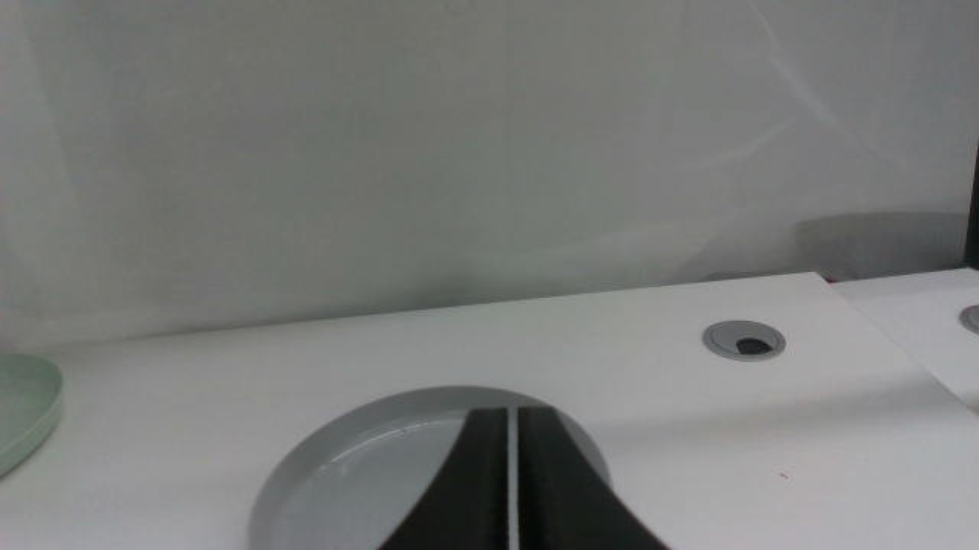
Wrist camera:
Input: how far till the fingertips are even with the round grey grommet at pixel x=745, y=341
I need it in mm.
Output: 368 mm
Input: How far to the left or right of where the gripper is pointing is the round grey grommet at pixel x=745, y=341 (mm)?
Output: right by 182 mm
